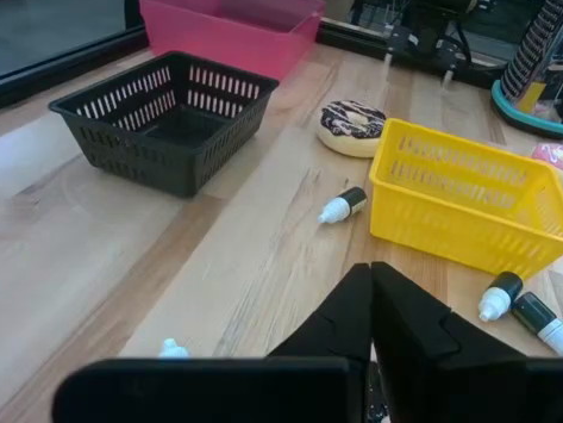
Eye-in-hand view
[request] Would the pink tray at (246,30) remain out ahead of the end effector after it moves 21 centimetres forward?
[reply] Yes
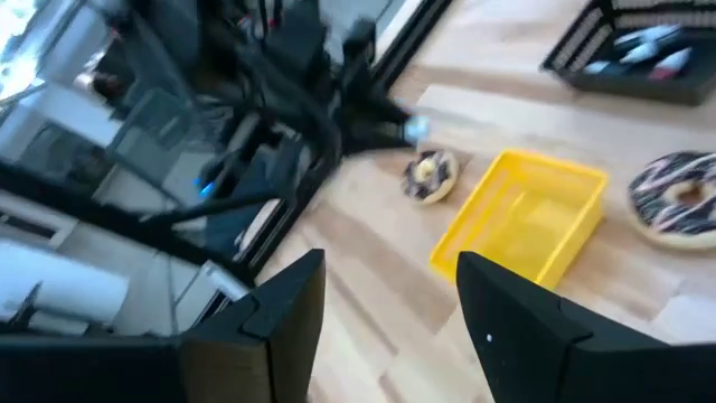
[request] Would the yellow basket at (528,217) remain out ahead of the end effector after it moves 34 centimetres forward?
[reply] No
